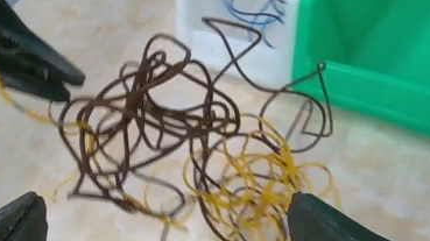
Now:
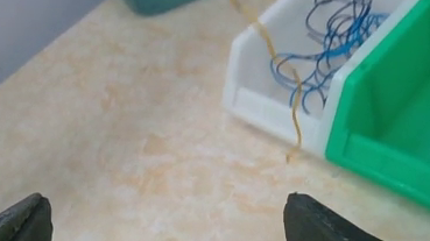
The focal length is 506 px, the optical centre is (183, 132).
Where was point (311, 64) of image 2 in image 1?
out of view
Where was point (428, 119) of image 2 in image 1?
[400, 30]
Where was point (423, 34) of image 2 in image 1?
out of view
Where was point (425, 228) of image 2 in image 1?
[410, 150]
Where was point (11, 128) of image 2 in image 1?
out of view
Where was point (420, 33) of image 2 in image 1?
out of view
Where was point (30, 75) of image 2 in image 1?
out of view
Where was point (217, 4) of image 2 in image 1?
out of view
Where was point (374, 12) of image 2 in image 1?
out of view
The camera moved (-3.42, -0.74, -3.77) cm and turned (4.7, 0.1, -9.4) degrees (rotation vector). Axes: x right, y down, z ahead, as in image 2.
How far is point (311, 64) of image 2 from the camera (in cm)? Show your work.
In image 1: out of view, so can't triangulate
Depth ≈ 48.7 cm
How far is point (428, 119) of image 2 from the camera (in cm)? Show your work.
In image 1: (400, 30)
Lens distortion: small
With the camera's turn undone = (400, 30) rotated by (-4.7, -0.1, 9.4) degrees = (407, 109)
Disparity in x = 407 − 428 = -21 px
Pixels from centre = 407 − 183 = 224 px
Depth = (focal length × move right − pixels from centre × move ahead) / disparity = (506 × (-3.42) − 224 × (-3.77)) / (-21) = (-1730.52 − (-844.48)) / (-21) = -886.04 / (-21) = 42.2 cm
